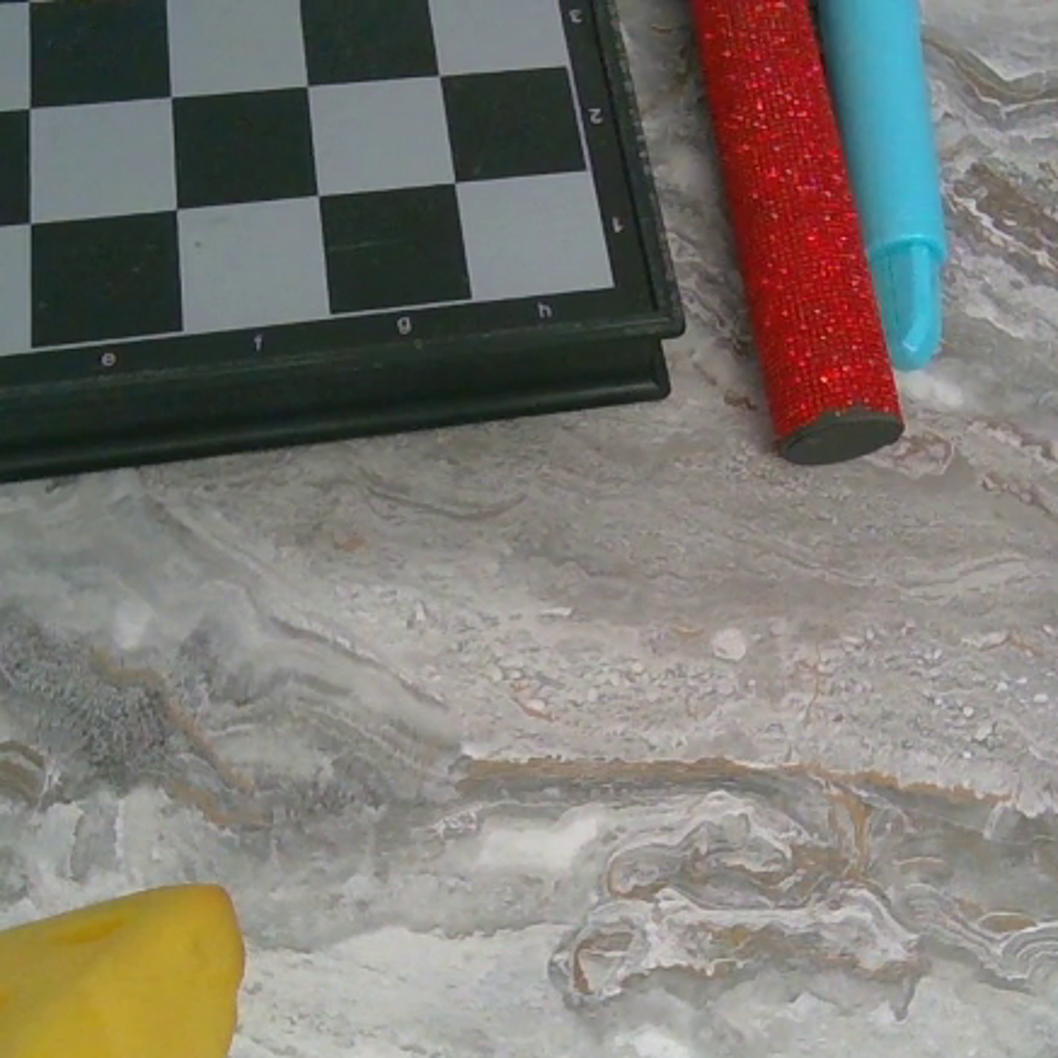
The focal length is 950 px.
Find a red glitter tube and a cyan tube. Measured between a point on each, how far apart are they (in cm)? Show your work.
Red glitter tube: pixel (831, 388), depth ≈ 28.1 cm
Cyan tube: pixel (875, 49), depth ≈ 32.3 cm
Difference in the image plane ≈ 12.8 cm
Depth difference = 32.3 - 28.1 = 4.2 cm
Distance = sqrt(difference in the image plane^2 + depth difference^2) = sqrt(12.8^2 + 4.2^2) = 13.5 cm
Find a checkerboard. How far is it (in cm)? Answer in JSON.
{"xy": [180, 192], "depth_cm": 27.3}
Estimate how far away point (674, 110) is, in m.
0.346
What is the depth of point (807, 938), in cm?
27.2
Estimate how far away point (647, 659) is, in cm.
29.0
